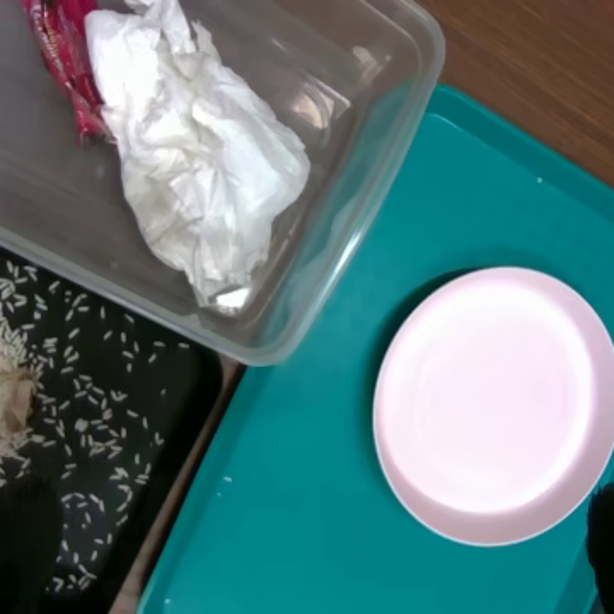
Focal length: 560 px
Seen from my wrist camera, is the red wrapper above or below my line, and how far?
A: 0.07 meters up
B: 0.07 meters down
A
How far to go forward till I'm level with the tissue at (214, 159)?
A: 0.23 meters
B: 0.16 meters
C: 0.34 meters
A
Report fingertip-to-black tray at (173, 384) range.
A: 0.41 meters
B: 0.26 meters
C: 0.16 meters
D: 0.10 meters
B
Determine whether the teal tray at (297, 538) is positioned to the right of the gripper in the frame.
A: Yes
B: No
B
How far does the teal tray at (297, 538) lie from the point of view of this shot?
A: 0.36 meters
B: 0.59 meters
A
Compute the up-down displacement of the teal tray at (297, 538) from the gripper's pointing axis in the gripper's own frame.
A: 0.22 meters up
B: 0.22 meters down
B
Estimate how far the tissue at (214, 159) sits to the left or right of the gripper tips.
A: 0.06 meters right
B: 0.06 meters left
B
With respect to the gripper, is the red wrapper located on the left or on the right?
A: right
B: left
B
